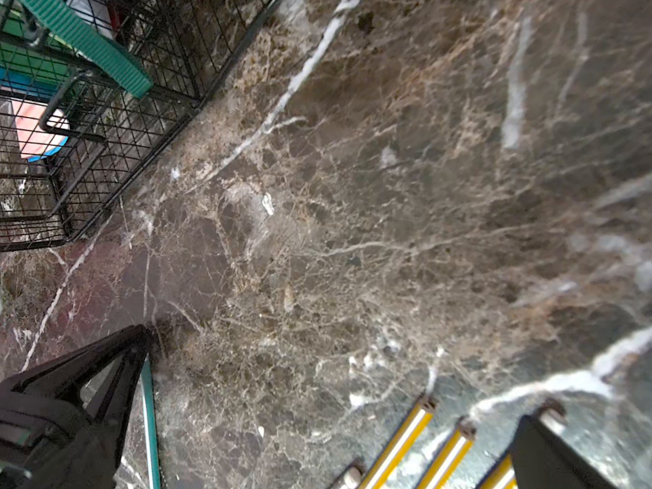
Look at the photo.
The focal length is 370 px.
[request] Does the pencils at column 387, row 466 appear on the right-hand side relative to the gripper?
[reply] Yes.
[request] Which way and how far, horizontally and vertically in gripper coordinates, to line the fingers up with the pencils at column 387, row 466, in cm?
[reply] 3.8 cm to the right and 7.4 cm down.
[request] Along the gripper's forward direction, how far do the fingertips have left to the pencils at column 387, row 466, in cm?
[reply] ~4.5 cm.
